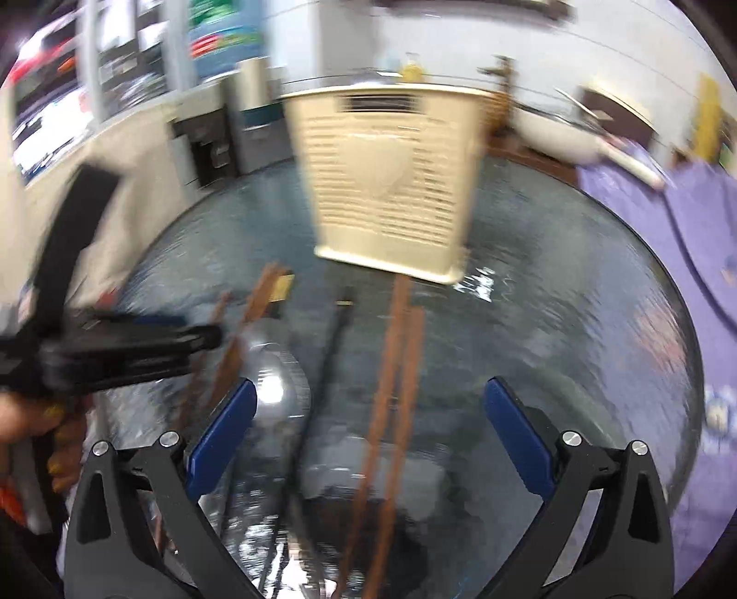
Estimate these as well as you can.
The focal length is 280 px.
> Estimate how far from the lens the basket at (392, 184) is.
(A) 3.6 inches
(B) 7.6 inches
(B) 7.6 inches
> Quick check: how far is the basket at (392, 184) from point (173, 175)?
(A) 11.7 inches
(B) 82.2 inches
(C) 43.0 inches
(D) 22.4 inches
(C) 43.0 inches
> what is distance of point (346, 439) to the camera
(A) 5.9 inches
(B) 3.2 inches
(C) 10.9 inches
(A) 5.9 inches
